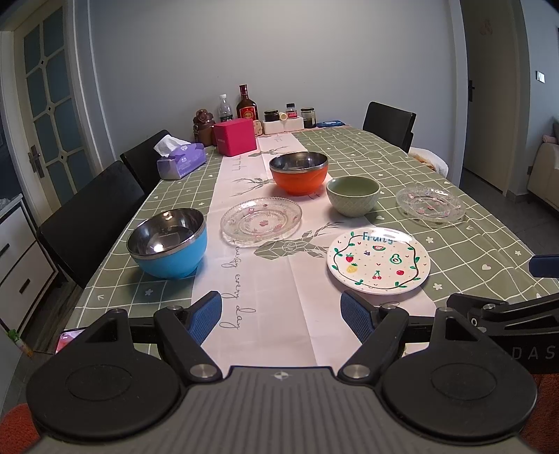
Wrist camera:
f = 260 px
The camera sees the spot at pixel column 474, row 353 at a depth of 5.4 cm.
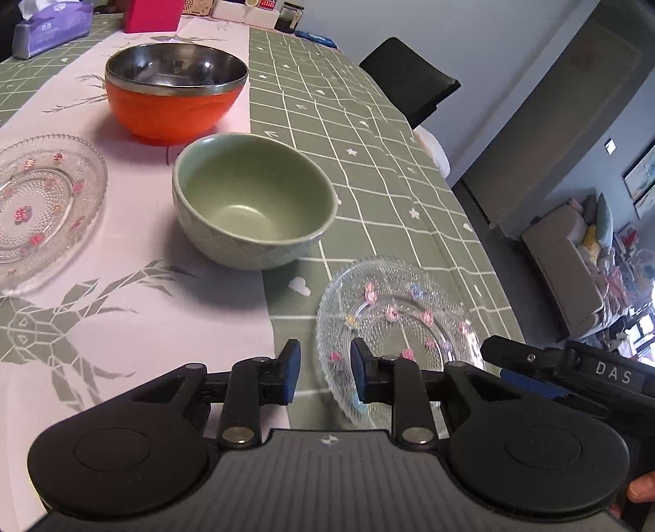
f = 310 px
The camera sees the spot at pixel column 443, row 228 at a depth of 33.6 cm.
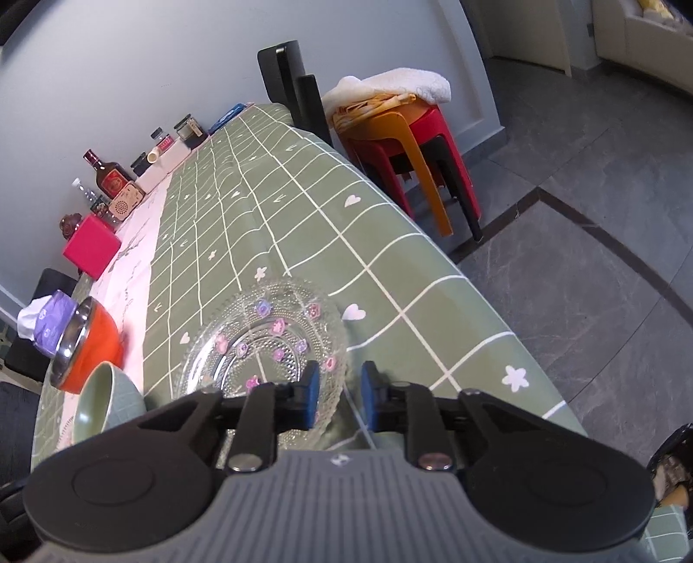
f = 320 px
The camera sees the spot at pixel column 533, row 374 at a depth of 12.9 cm.
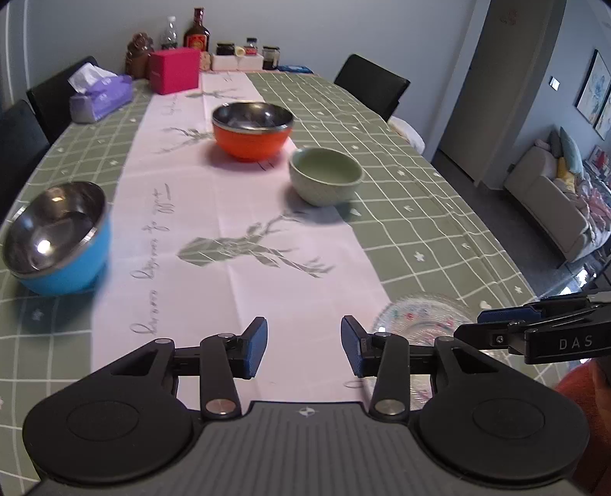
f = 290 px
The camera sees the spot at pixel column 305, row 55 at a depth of 102.1 cm.
